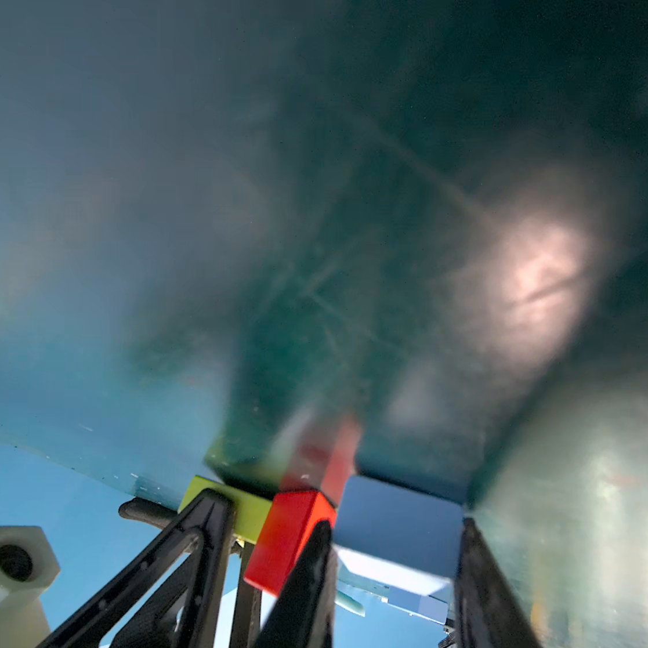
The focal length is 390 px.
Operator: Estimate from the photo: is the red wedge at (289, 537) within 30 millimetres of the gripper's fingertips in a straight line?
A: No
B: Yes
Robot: A
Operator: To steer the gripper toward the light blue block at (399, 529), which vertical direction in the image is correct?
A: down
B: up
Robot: B
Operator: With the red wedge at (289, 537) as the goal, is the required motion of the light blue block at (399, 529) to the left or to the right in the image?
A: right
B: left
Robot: B
